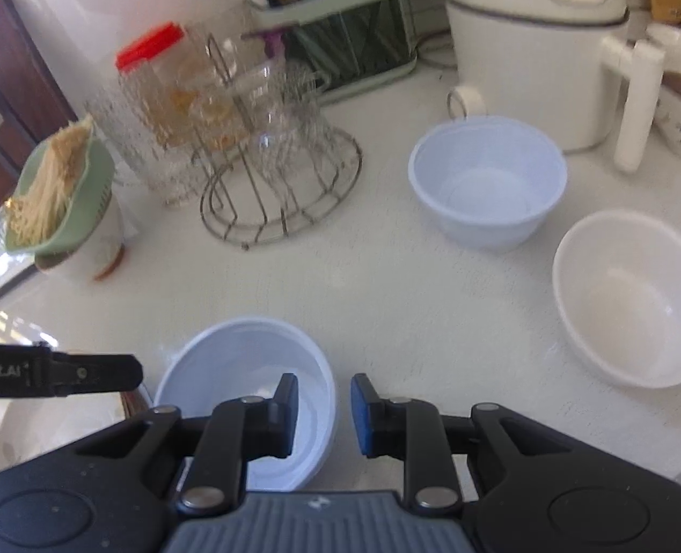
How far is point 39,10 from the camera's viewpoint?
0.31 metres

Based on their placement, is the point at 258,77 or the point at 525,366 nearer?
the point at 525,366

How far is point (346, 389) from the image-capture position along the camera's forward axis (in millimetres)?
243

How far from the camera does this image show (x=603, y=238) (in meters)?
0.22

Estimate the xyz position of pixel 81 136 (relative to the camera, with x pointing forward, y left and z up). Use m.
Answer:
(0.285, 0.232, 0.129)

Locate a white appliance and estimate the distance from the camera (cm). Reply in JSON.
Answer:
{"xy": [541, 48], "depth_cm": 23.2}

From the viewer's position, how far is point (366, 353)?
25.6 centimetres

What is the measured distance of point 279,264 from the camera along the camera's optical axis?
0.32 metres

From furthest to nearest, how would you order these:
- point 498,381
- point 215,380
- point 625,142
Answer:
point 625,142, point 498,381, point 215,380

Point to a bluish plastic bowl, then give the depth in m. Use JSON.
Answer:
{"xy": [251, 380], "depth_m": 0.210}

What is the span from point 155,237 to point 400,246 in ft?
0.86

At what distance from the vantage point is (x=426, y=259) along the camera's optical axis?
0.29m

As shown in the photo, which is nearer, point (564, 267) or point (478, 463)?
point (478, 463)

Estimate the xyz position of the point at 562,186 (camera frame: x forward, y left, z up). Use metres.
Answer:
(0.234, -0.152, 0.061)

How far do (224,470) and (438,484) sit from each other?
0.04 m

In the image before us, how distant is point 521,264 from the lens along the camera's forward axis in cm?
26.3

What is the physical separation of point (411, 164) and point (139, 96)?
0.29 meters

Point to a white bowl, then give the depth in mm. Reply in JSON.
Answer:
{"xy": [635, 300], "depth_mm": 222}

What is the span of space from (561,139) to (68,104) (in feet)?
1.85

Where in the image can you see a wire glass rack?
(272,171)

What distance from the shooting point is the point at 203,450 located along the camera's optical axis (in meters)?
0.07
